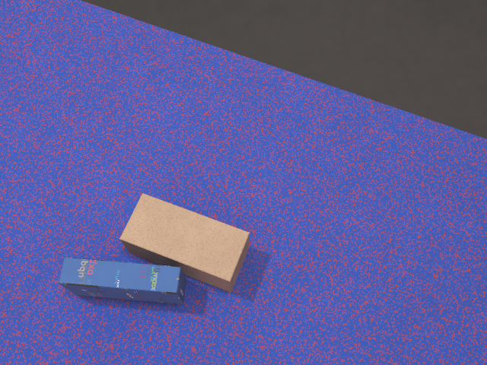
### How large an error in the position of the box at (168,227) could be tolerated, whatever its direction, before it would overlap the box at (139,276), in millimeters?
5 millimetres

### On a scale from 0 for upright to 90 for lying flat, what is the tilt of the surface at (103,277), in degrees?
90 degrees

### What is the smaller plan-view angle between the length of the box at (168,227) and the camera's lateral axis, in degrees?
21 degrees

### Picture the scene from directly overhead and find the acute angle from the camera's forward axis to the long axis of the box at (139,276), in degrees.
85 degrees

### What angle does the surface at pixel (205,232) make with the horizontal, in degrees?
0 degrees

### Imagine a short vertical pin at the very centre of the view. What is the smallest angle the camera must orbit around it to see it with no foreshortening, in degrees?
67 degrees

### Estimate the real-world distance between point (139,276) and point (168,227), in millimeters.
60 millimetres

